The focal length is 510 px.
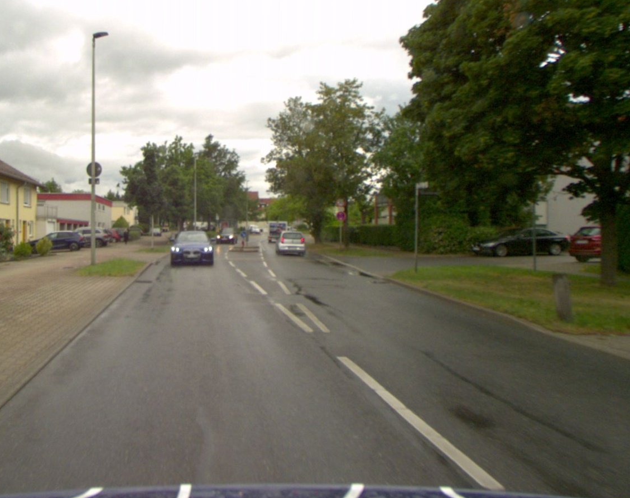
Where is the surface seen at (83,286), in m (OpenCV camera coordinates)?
(-6.22, 1.03, 12.62)

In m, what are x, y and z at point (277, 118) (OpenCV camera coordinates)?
(-3.43, -10.75, 41.96)

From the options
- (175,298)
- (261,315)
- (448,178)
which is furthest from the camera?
(448,178)

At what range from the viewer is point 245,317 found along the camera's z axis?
9.04 m

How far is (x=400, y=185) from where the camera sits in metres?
30.9

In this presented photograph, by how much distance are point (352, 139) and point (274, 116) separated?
919 centimetres

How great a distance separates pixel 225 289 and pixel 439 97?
6904 millimetres

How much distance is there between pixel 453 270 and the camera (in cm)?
1855

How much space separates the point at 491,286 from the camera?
46.6 feet

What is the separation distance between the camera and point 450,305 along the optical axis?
11.3 meters

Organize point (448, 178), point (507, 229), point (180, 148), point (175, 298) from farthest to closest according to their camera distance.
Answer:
1. point (180, 148)
2. point (507, 229)
3. point (448, 178)
4. point (175, 298)

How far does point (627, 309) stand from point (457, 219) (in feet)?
65.6

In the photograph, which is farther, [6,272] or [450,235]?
[450,235]

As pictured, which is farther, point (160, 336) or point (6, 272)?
point (6, 272)

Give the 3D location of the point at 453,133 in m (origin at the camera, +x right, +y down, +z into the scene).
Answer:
(2.82, -2.55, 12.23)

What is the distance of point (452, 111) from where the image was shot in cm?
1231

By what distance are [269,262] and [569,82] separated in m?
13.8

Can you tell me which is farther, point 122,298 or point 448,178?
point 448,178

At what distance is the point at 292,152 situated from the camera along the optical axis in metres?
41.4

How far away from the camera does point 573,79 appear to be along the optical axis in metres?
10.5

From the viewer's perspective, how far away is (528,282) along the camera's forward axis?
598 inches

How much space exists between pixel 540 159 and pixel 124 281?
461 inches

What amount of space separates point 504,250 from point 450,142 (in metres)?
17.1
